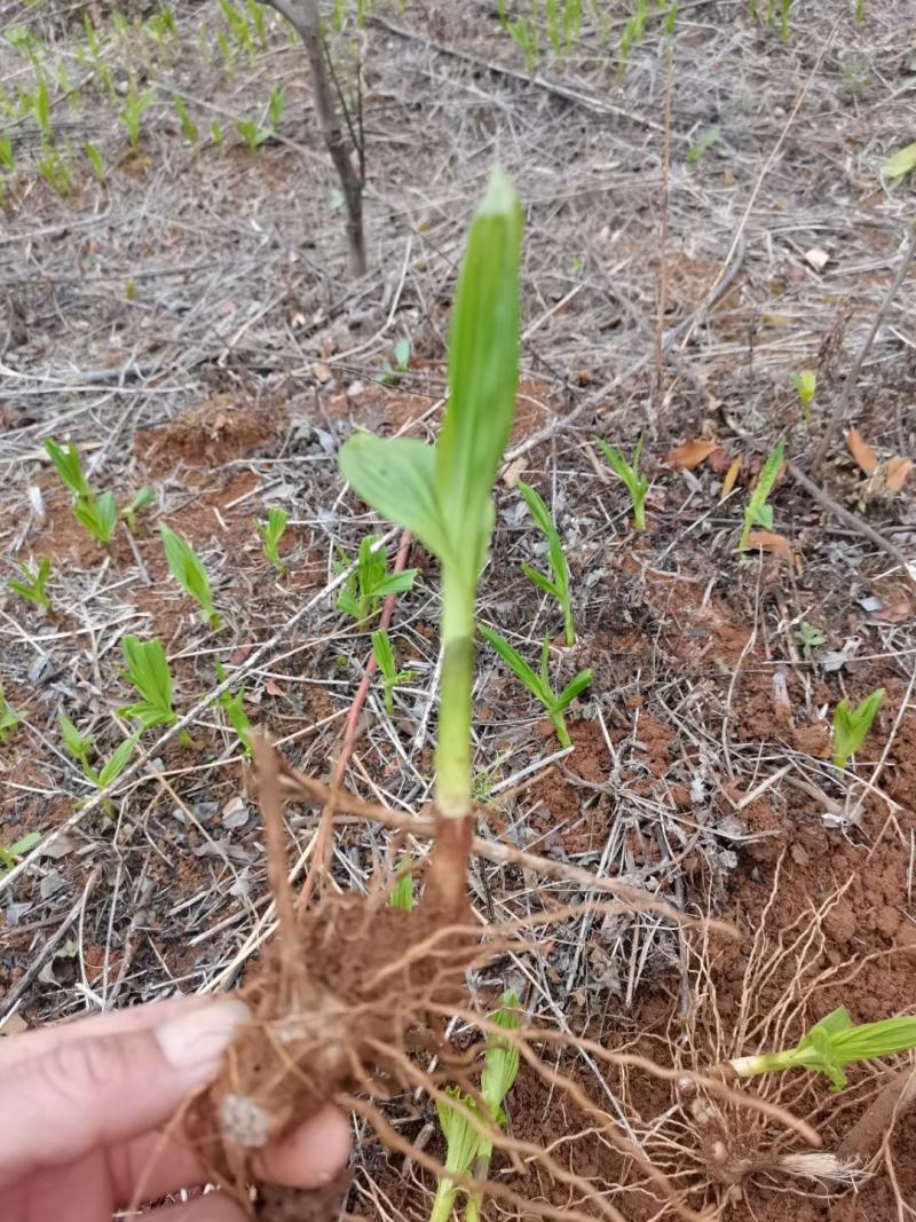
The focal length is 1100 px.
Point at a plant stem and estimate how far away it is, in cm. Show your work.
Pixel: (456, 696)
Edge pixels: (453, 817), (458, 569)
Apparent size = √((458 − 453)² + (817 − 569)²) = 248 px
Real size ≈ 4.1 cm
Distance = focal length × real size ÷ apparent size = 1100 × 4.1 ÷ 248 = 18.2 cm
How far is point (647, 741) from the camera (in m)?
0.254
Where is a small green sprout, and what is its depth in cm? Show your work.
Pixel: (456, 467)
Edge pixels: (441, 814), (495, 168)
Apparent size = √((495 − 441)² + (814 − 168)²) = 648 px
Real size ≈ 10.3 cm
Distance = focal length × real size ÷ apparent size = 1100 × 10.3 ÷ 648 = 17.5 cm
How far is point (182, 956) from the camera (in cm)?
23.3
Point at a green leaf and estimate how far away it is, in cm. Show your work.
Pixel: (479, 375)
Edge pixels: (468, 572), (500, 172)
Apparent size = √((500 − 468)² + (572 − 172)²) = 401 px
Real size ≈ 6.0 cm
Distance = focal length × real size ÷ apparent size = 1100 × 6.0 ÷ 401 = 16.5 cm
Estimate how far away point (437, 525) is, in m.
0.178
